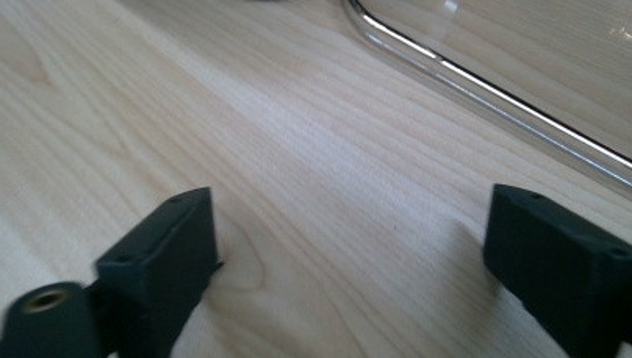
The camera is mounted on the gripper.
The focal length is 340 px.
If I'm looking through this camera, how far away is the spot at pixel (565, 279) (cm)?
6.1cm

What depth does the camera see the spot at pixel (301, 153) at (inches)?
4.6in

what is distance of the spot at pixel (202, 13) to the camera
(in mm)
151mm

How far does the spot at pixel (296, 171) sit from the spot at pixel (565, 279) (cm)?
7.8cm

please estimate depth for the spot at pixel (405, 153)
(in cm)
11.7cm

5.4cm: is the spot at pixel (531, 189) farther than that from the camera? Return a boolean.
true

